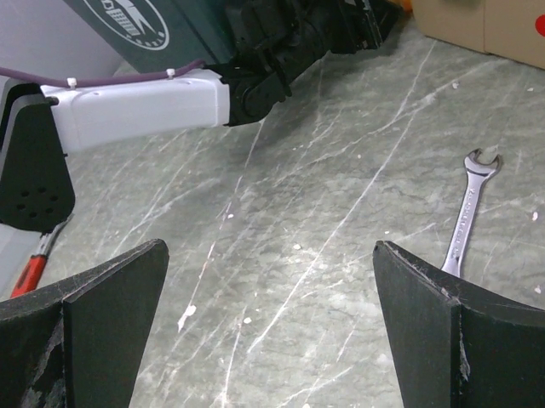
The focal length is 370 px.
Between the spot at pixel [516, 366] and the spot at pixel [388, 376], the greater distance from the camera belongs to the spot at pixel [388, 376].
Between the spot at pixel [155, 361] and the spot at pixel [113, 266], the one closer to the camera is the spot at pixel [113, 266].
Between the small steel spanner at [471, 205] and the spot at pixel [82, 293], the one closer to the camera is the spot at pixel [82, 293].
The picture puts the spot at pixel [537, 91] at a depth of 37.4cm.
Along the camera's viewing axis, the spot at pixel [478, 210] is 34.0cm out.
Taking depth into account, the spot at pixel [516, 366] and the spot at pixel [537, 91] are 42.3cm apart.
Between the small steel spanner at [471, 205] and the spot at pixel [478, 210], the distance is 0.8cm.
